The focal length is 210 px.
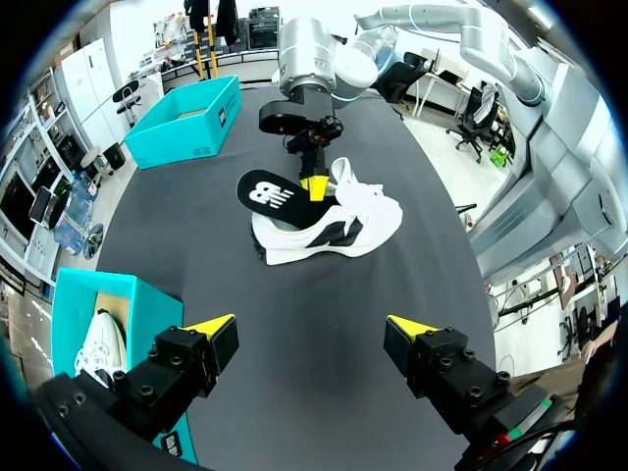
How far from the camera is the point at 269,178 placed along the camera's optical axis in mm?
271

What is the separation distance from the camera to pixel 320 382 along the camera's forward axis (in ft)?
0.90

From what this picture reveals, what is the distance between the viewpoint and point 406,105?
8.474 feet

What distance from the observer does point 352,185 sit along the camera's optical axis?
316mm

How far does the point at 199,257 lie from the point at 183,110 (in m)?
0.73

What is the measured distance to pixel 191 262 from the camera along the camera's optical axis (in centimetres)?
35.1

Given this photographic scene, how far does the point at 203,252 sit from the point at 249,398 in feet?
0.92

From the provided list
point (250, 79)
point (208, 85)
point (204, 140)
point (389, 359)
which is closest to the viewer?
point (389, 359)

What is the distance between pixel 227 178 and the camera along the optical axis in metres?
0.46

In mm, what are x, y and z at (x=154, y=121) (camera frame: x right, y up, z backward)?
(-561, 425, -482)

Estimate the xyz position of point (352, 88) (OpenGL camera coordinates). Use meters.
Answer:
(0.077, 0.290, -0.313)

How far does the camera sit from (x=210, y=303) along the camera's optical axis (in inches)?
12.56

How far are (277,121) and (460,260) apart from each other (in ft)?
1.56

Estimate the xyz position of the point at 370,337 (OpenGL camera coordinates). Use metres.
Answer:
(0.098, -0.163, -0.315)

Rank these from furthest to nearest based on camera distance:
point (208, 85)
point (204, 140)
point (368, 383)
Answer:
point (208, 85) → point (204, 140) → point (368, 383)

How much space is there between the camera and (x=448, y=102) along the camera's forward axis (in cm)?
268.8

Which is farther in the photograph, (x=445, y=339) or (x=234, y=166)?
(x=234, y=166)

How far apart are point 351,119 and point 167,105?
724 mm

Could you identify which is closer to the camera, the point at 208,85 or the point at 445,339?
the point at 445,339

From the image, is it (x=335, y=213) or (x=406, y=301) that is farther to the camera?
(x=406, y=301)

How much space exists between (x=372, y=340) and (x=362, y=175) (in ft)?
1.26

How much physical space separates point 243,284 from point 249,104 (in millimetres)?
716

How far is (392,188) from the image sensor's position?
0.48 metres
